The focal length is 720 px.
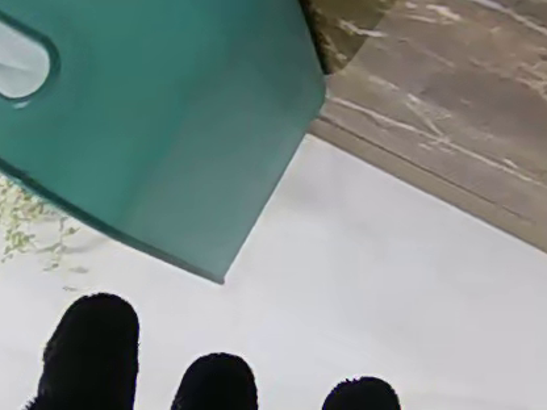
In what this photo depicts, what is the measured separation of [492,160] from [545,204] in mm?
49

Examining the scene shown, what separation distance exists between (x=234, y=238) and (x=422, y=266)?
8.57 inches

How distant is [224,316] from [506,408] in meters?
0.238

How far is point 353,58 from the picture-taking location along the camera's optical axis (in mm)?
418

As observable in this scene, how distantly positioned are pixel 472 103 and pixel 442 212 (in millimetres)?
252

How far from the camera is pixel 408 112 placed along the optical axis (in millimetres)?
450

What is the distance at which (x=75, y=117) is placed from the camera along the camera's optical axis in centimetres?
27.5

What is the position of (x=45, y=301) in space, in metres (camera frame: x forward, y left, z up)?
(0.701, 0.232, -0.098)

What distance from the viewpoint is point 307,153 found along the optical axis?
667 mm

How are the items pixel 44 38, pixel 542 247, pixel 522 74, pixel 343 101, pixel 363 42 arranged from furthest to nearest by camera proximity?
1. pixel 542 247
2. pixel 343 101
3. pixel 363 42
4. pixel 522 74
5. pixel 44 38

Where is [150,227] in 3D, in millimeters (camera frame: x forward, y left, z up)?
(326, 57, -11)

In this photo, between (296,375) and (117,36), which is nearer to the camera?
(117,36)

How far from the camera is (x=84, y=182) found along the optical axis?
0.919 ft

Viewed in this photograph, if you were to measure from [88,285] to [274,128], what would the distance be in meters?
0.354

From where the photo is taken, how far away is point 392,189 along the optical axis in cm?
64.0

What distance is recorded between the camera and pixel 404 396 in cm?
58.5

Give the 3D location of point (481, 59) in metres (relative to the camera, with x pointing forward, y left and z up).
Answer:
(0.329, -0.085, 0.060)

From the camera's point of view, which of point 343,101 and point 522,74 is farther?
point 343,101

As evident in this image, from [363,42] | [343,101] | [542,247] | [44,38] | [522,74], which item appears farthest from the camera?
[542,247]

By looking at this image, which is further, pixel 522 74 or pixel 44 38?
pixel 522 74

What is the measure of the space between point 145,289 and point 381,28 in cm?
39.7

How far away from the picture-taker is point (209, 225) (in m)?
0.397

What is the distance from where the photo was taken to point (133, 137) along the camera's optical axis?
0.958 feet
